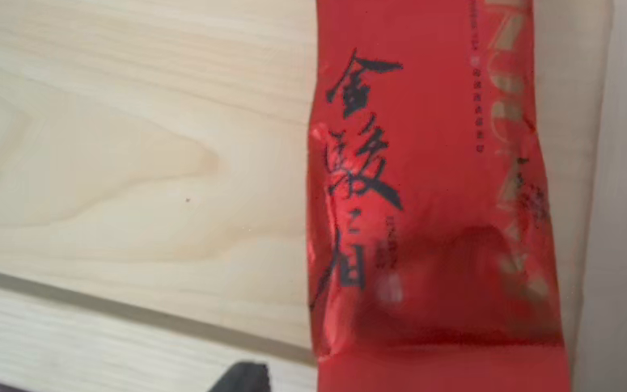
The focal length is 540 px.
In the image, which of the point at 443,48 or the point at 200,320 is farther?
the point at 200,320

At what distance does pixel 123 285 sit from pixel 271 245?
4.0cm

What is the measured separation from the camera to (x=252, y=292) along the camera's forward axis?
0.498 ft

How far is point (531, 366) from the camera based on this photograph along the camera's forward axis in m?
0.116

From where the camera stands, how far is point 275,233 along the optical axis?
0.151 metres

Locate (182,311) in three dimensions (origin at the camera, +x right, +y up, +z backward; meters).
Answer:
(-0.030, -0.025, -0.158)

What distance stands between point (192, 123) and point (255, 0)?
0.119 ft

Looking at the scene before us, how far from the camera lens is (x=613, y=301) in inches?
4.70

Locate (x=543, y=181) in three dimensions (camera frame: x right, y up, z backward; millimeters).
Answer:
(51, 2, -116)

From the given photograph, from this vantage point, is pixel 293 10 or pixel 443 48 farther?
pixel 293 10

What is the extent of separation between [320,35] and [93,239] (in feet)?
0.265

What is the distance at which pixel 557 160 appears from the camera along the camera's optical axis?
12.8 centimetres

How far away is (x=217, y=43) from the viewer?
0.162 metres

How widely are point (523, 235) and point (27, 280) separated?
5.13 inches

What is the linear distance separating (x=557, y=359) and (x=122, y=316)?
107 millimetres

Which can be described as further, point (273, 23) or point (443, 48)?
point (273, 23)

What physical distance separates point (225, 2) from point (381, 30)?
0.190ft

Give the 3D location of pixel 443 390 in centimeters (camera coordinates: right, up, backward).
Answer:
(2.8, -3.7, -12.0)

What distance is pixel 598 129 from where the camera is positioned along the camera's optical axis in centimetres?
12.4

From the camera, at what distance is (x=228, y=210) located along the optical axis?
156 mm

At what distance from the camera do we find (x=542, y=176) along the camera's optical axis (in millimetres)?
116
